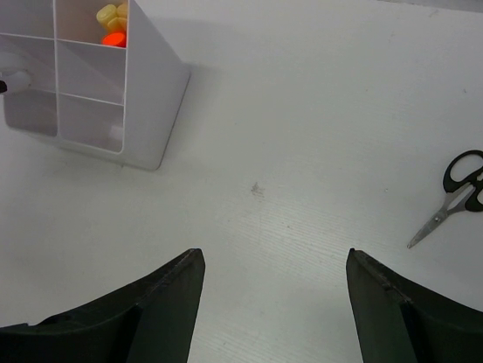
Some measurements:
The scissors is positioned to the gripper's right.
